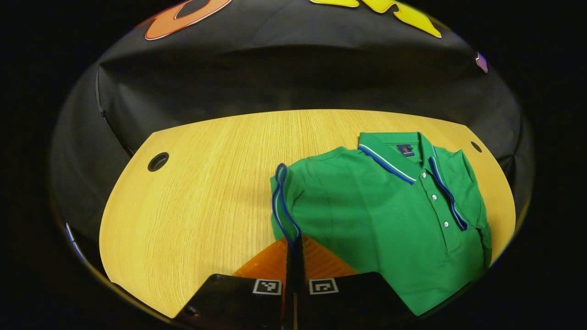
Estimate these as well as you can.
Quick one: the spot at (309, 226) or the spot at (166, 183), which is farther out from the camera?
The spot at (166, 183).

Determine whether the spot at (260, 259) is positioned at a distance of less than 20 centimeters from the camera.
Yes.

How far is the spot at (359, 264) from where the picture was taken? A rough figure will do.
11 centimeters.

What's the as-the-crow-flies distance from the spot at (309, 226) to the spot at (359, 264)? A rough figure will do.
7 centimeters.

